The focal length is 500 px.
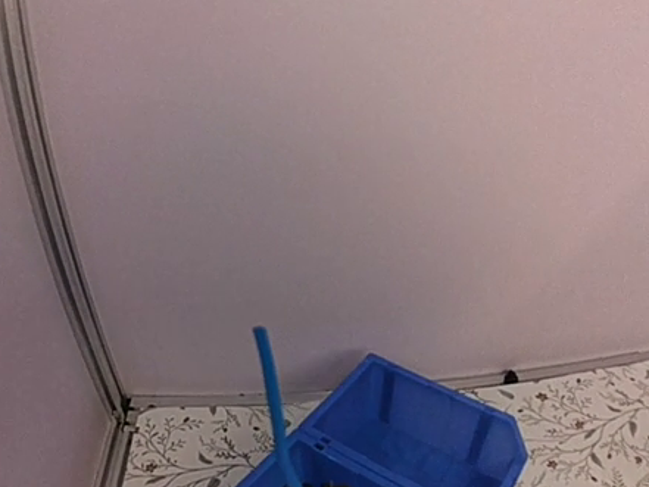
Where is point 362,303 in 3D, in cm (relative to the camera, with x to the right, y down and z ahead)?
(5.1, 8.0, 66.3)

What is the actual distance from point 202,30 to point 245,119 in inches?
4.25

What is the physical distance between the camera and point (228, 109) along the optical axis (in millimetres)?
519

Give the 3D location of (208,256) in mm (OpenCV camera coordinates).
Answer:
(-144, 16, 609)

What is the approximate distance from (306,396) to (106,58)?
0.533m

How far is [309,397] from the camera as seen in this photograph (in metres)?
0.718

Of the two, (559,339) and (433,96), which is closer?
(433,96)

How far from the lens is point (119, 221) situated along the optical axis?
1.885ft

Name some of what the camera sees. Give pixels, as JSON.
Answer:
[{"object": "short blue cable", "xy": [277, 420]}]

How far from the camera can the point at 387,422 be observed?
0.659 meters

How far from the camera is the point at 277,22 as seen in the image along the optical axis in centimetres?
47.6

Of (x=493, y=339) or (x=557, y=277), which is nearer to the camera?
(x=557, y=277)

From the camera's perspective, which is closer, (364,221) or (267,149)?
(267,149)

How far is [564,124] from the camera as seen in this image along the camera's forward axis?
55.1cm

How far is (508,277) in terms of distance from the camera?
66.0 cm

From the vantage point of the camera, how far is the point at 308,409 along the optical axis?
69.2cm

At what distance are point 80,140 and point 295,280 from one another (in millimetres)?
315

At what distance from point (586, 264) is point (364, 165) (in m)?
0.368
